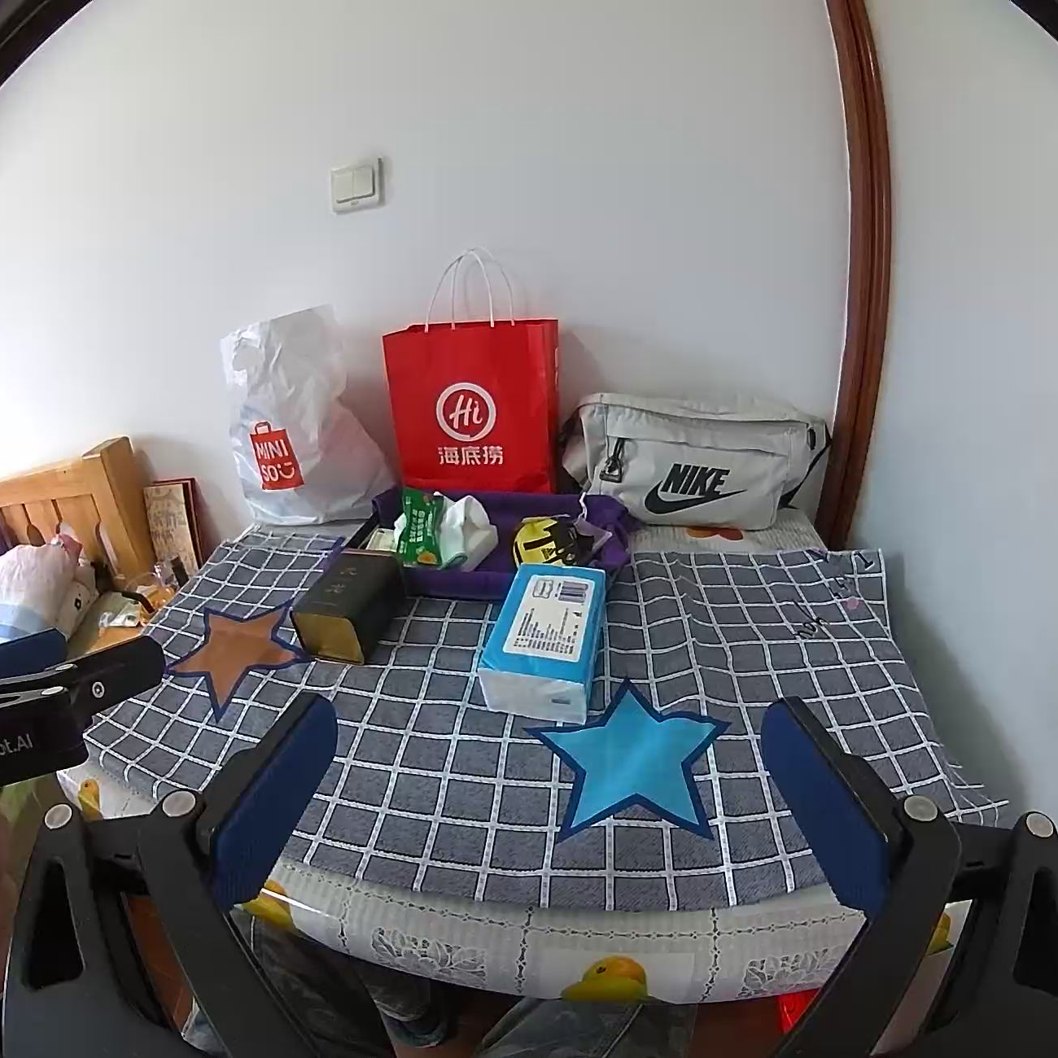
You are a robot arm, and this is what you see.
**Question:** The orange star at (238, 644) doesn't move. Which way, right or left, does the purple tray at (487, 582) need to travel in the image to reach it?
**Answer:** left

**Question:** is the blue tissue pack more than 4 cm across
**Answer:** yes

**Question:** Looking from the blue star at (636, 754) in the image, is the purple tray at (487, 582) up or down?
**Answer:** up

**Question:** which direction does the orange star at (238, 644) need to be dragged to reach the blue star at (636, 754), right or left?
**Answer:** right

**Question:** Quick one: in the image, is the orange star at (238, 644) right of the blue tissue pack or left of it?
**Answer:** left

